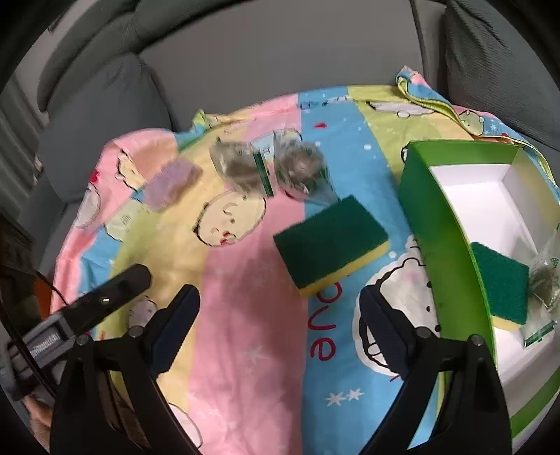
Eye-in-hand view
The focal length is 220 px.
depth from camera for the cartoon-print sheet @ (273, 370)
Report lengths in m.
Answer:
Roughly 0.159 m
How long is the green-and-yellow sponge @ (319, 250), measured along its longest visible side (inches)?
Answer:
Roughly 3.5 in
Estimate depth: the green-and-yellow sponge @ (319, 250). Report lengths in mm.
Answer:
Roughly 183 mm
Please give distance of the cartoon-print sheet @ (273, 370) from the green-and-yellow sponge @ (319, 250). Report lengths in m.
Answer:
Roughly 0.115 m
